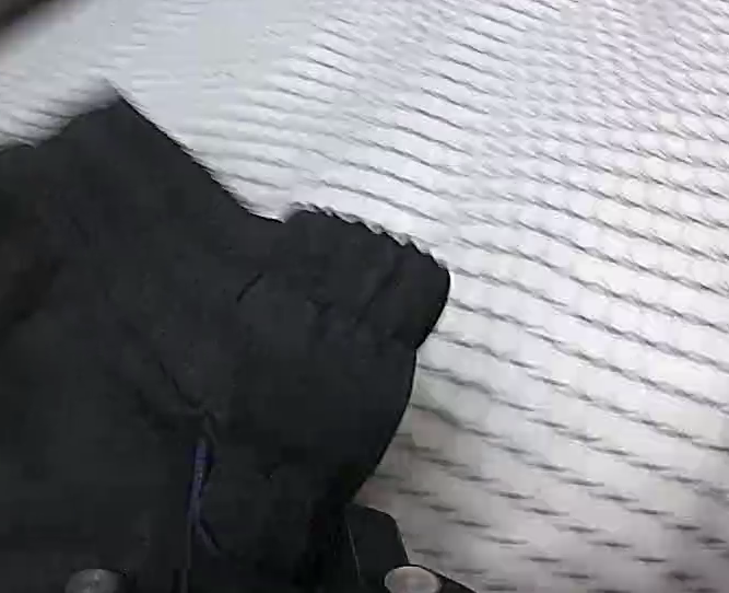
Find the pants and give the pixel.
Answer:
(109, 367)

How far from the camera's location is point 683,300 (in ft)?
0.49

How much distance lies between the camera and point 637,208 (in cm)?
16.6

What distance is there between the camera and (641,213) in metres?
0.17

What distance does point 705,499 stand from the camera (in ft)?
0.40

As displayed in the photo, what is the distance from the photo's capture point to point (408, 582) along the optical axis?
0.08 meters

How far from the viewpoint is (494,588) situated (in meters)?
0.13

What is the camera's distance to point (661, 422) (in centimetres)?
13.5

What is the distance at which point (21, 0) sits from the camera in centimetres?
43.8
